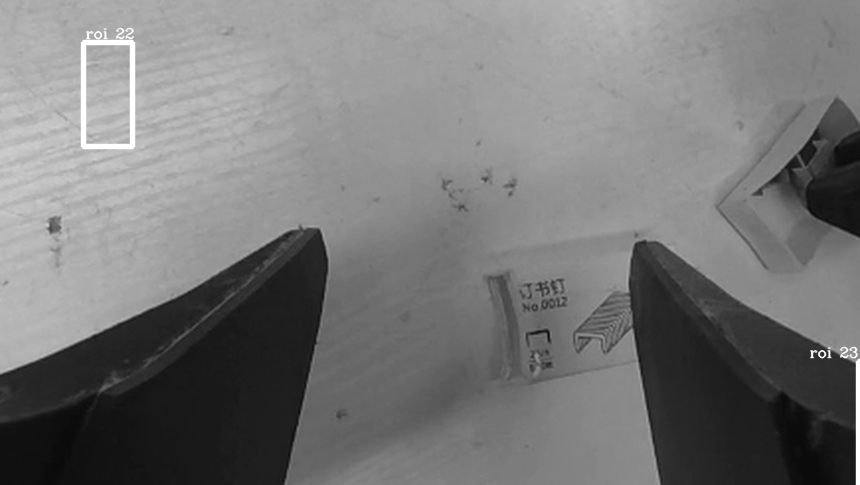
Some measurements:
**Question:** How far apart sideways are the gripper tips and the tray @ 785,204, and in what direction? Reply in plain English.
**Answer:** My estimate is 3.7 inches right.

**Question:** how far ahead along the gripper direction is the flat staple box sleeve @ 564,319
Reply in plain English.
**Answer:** Roughly 0.6 inches.

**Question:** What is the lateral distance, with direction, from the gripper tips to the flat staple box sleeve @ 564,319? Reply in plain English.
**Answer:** For the flat staple box sleeve @ 564,319: 0.8 inches right.

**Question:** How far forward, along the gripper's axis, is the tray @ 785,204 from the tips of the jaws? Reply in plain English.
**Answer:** 2.5 inches or so.

